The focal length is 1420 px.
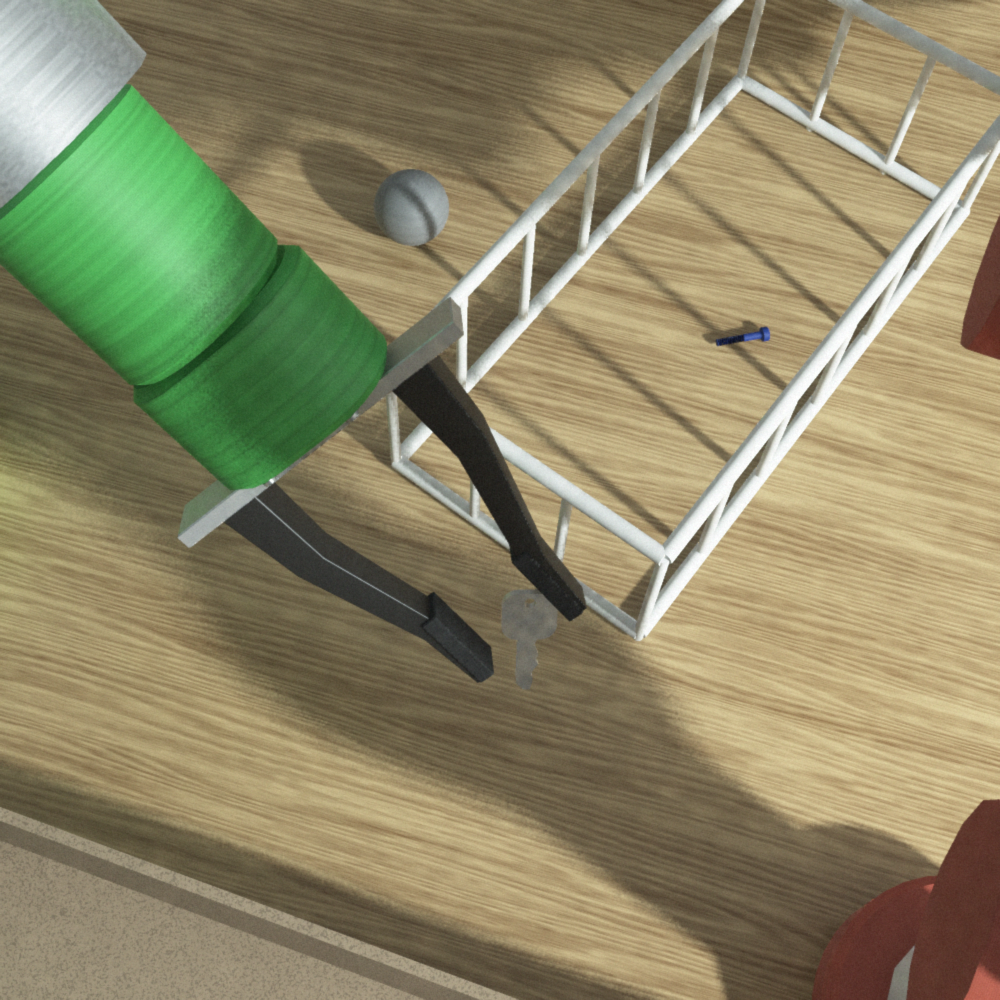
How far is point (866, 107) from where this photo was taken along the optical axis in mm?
814

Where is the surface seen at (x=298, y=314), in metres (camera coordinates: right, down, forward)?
(-0.059, -0.054, 0.415)

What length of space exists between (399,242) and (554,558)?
0.311 metres

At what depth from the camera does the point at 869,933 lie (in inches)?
22.86

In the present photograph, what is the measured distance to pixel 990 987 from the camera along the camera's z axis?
42.1 cm

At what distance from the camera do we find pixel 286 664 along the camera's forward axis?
660mm

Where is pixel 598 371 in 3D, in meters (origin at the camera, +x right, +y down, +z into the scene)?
(0.051, -0.066, 0.733)

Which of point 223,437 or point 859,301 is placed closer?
point 223,437

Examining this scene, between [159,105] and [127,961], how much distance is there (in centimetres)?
46.4

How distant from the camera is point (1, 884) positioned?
610 mm

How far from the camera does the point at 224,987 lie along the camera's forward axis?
1.952ft

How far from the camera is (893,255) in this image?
65.1 cm

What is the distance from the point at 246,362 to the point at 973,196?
0.495 metres

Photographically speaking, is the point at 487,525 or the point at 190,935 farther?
the point at 487,525

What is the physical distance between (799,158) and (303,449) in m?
0.465

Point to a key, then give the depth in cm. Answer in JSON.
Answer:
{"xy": [527, 628], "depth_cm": 49.9}

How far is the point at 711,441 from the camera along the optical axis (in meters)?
0.717
